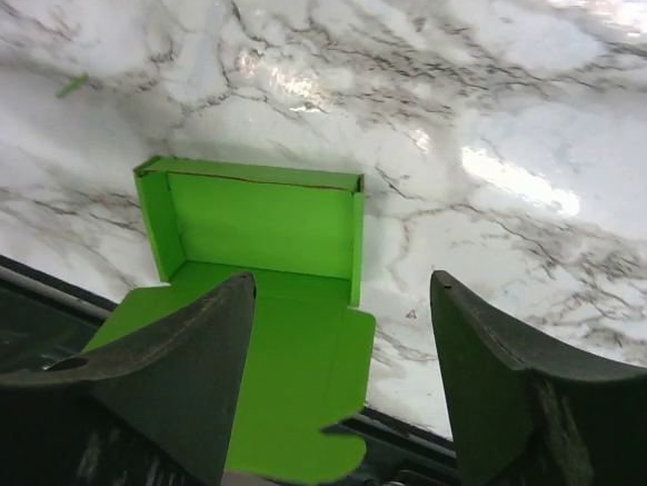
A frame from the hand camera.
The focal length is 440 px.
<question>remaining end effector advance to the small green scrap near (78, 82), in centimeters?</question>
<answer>14.2</answer>
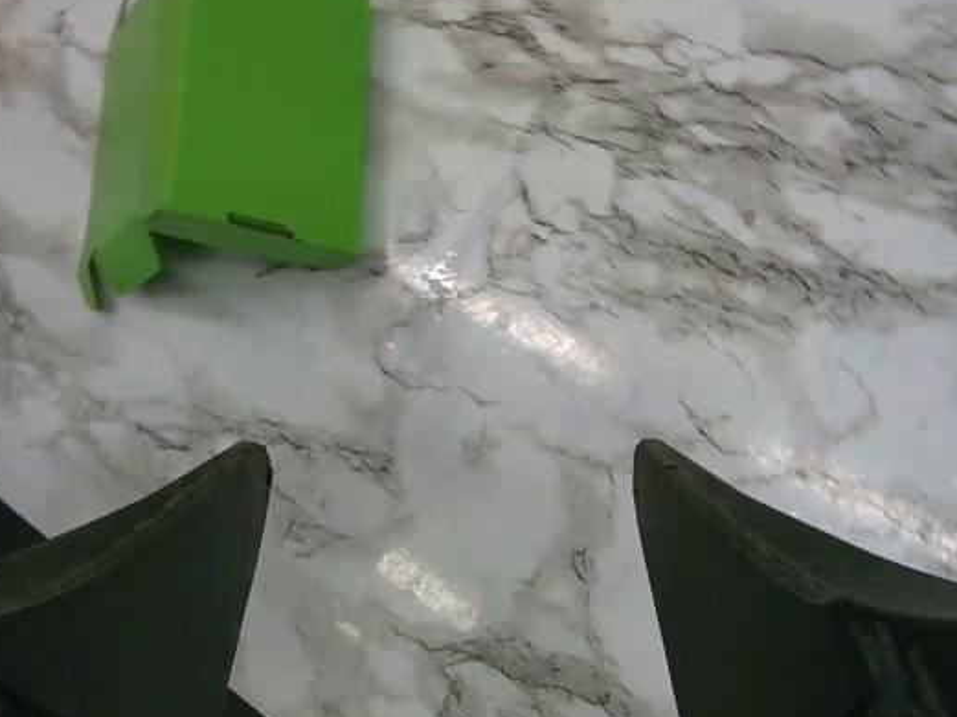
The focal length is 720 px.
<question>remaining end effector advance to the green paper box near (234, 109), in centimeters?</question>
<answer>16.8</answer>
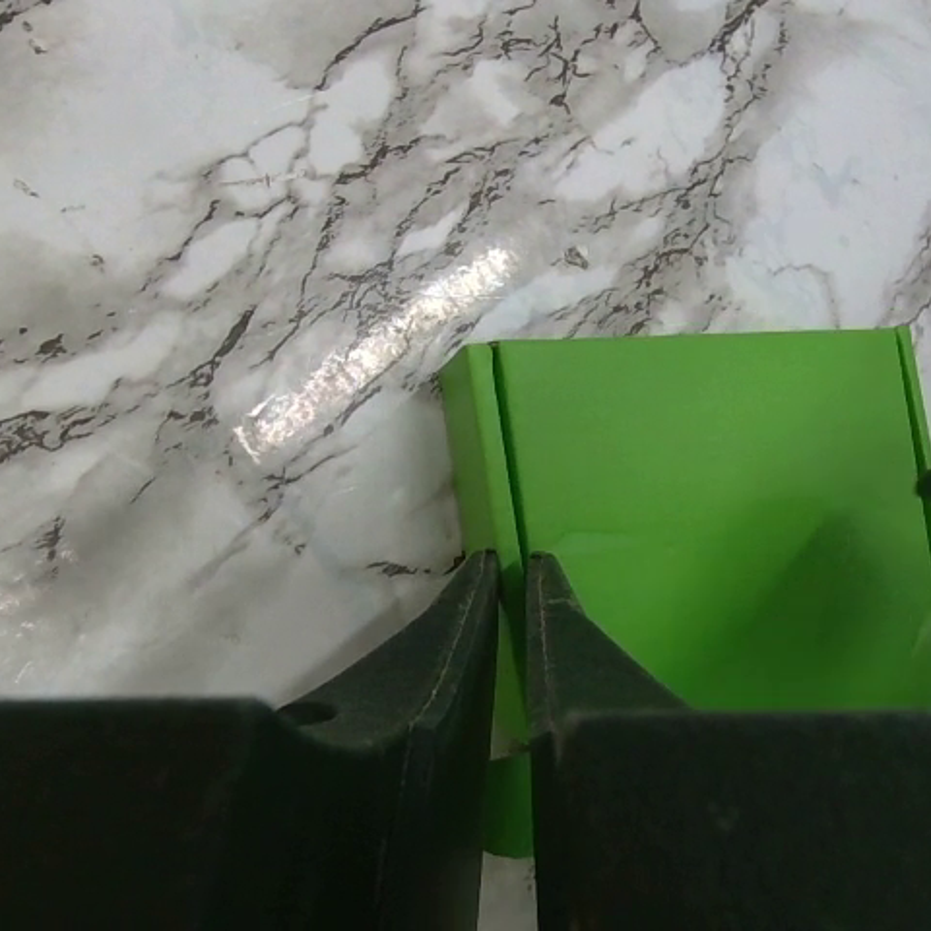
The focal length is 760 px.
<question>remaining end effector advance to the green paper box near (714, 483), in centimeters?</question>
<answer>2.7</answer>
